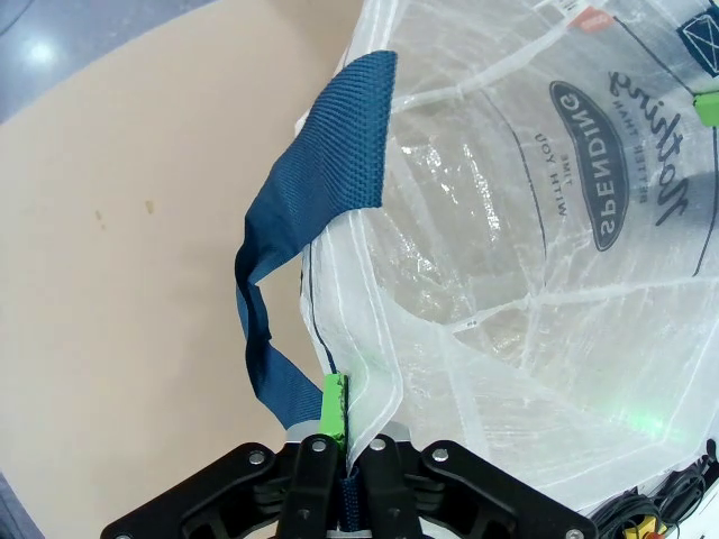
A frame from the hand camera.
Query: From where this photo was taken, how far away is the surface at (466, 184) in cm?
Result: 38.6
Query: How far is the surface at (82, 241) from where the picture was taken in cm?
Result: 34.8
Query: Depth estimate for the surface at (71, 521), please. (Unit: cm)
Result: 34.9
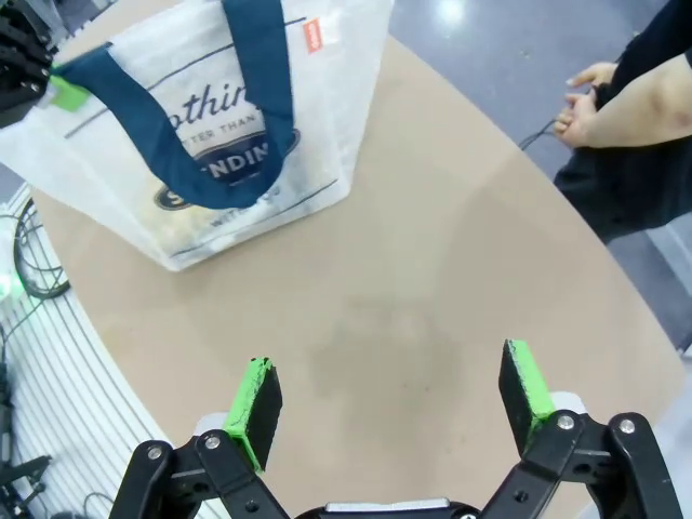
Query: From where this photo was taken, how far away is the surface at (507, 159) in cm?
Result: 50.5
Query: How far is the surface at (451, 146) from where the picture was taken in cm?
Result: 50.7
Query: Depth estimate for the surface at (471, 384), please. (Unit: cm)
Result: 44.2
